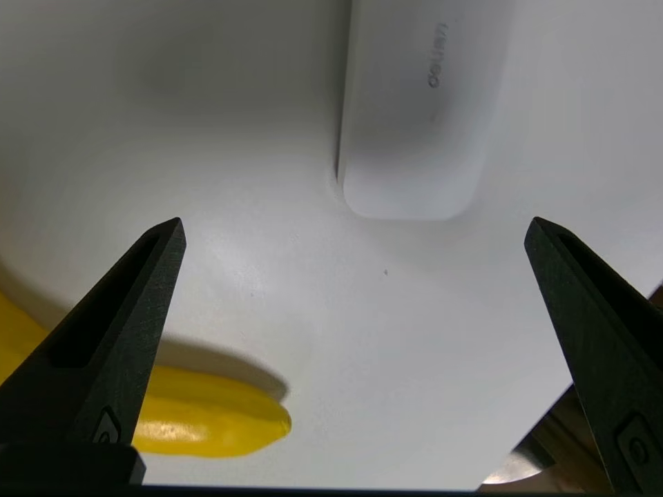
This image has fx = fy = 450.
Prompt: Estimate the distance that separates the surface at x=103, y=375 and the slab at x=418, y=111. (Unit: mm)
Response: About 153 mm.

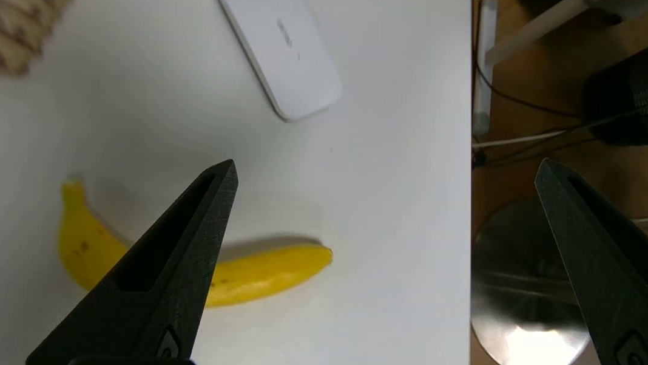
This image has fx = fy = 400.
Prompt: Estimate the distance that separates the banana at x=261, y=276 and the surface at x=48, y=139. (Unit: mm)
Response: About 181 mm.

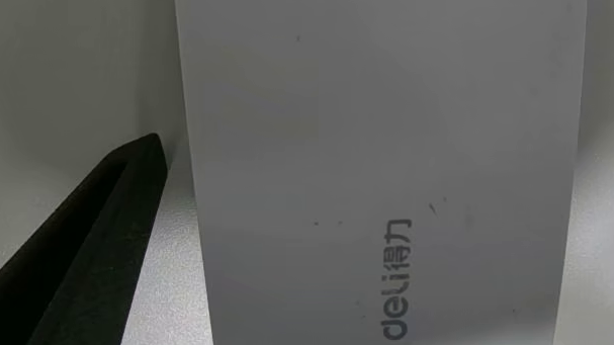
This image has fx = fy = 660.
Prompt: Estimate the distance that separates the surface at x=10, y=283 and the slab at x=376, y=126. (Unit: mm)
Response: About 53 mm.

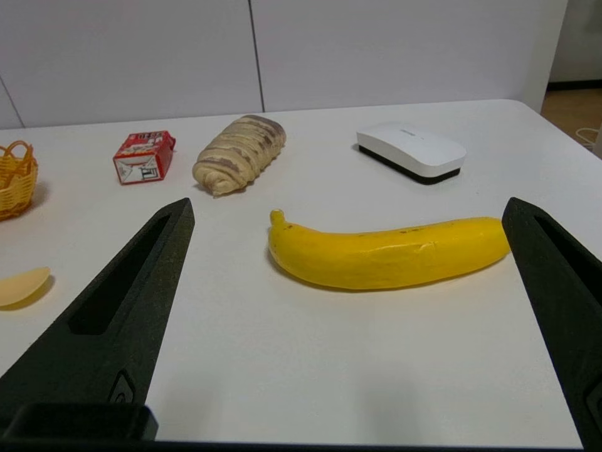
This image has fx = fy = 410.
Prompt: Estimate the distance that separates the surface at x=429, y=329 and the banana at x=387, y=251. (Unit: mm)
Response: About 58 mm.

